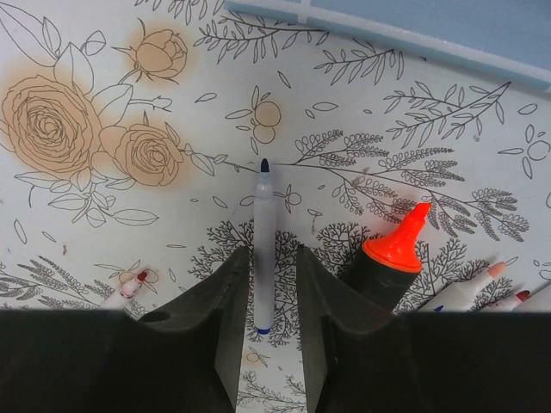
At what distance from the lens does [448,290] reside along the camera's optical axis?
0.154m

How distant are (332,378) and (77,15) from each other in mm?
141

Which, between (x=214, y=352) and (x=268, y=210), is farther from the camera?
(x=268, y=210)

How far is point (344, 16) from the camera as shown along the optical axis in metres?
0.102

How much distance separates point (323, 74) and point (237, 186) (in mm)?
55

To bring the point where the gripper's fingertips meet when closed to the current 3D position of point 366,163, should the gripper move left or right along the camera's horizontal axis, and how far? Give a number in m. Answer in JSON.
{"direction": "right", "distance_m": 0.038}

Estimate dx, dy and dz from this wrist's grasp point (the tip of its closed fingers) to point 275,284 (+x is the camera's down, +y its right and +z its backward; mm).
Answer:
(17, 1, -14)

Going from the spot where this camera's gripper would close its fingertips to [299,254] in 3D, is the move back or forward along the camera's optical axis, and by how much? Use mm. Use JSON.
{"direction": "back", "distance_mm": 20}

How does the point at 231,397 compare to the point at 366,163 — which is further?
the point at 366,163

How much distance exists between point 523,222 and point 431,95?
0.070m

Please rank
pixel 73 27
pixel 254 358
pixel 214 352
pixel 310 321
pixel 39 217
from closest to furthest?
pixel 214 352, pixel 310 321, pixel 73 27, pixel 39 217, pixel 254 358

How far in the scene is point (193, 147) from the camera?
0.137 meters

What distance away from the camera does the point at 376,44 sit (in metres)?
0.118

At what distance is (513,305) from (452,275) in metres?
0.031

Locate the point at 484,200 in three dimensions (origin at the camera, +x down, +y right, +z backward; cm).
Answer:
(-0.4, 8.7, -13.9)

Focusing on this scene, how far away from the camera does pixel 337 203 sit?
0.144 metres

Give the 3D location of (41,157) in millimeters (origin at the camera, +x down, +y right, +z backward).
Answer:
(-22, -99, -142)

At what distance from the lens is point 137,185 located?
0.476 ft

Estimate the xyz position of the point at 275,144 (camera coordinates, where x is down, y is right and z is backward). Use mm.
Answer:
(-26, 0, -134)

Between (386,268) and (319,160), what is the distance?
5.2 centimetres

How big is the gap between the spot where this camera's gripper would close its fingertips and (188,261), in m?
0.042

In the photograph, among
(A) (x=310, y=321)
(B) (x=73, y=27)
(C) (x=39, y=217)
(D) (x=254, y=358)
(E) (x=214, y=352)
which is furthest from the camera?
(D) (x=254, y=358)

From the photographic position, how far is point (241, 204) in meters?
0.146

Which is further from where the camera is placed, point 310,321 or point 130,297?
point 130,297

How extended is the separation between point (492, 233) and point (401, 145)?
0.059 meters

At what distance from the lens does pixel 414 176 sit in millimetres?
137

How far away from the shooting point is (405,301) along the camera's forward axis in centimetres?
16.3
